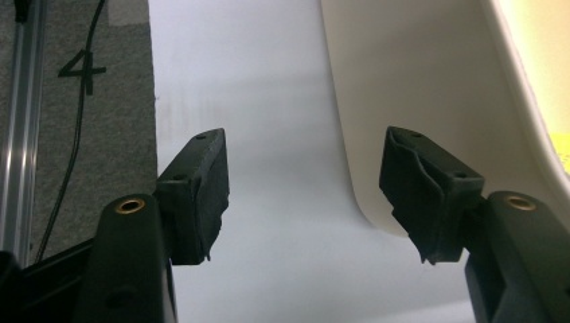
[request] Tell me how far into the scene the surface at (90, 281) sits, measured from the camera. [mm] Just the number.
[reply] 54
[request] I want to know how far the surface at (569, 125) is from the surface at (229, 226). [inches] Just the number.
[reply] 10.1
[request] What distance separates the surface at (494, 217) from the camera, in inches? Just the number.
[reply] 2.7
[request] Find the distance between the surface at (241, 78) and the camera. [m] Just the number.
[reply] 0.218
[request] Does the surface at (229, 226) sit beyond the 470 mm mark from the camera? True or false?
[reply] False
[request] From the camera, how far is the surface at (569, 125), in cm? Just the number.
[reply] 21.3
